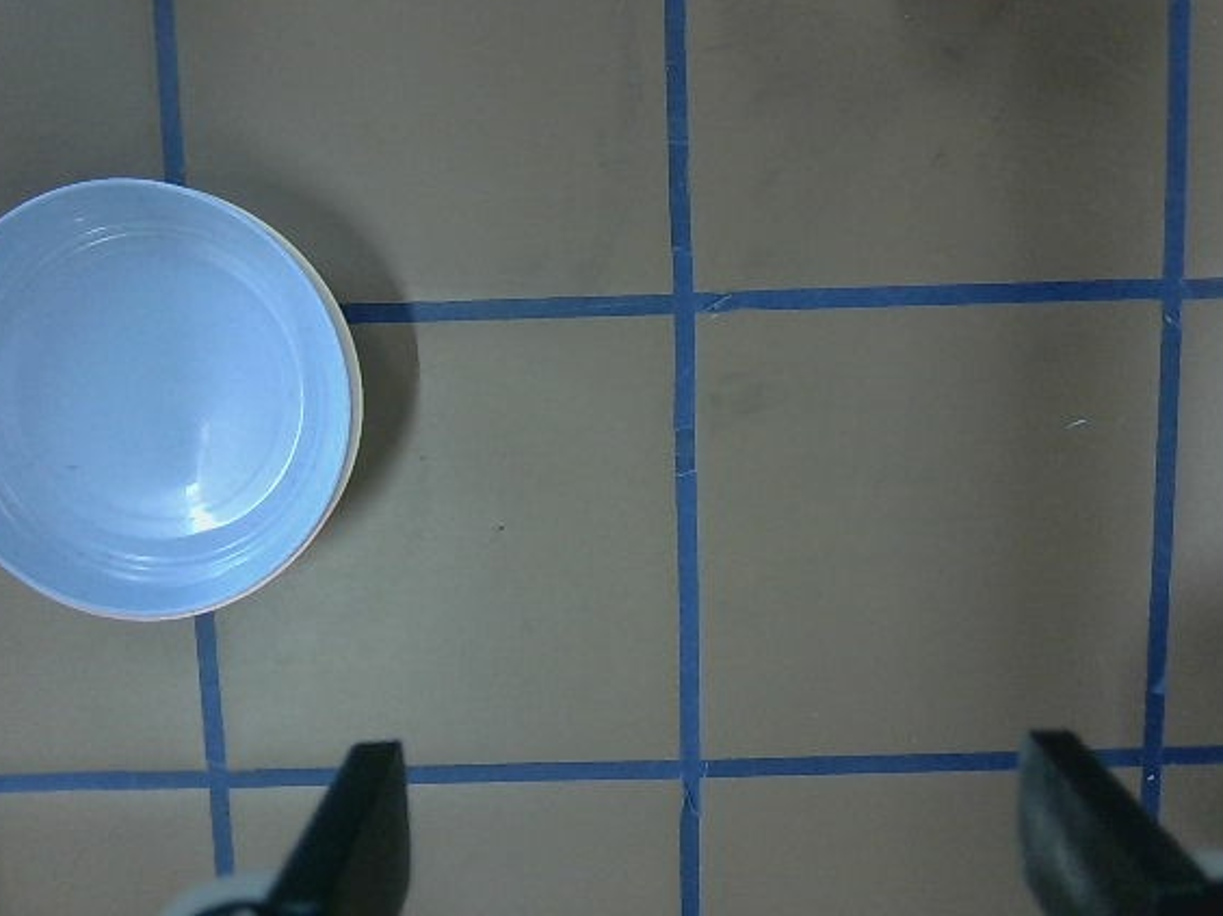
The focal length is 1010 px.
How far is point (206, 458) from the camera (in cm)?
50.0
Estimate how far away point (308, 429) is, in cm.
49.3
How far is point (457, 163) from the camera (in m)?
0.486
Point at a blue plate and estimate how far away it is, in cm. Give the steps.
Location: (141, 397)
Edge pixels: (148, 180), (148, 620)
Span in the image = 620 - 180 = 440 px
Real span: about 20.8 cm
Depth = focal length * real span / span in the image = 1010 * 20.8 / 440 = 47.7 cm
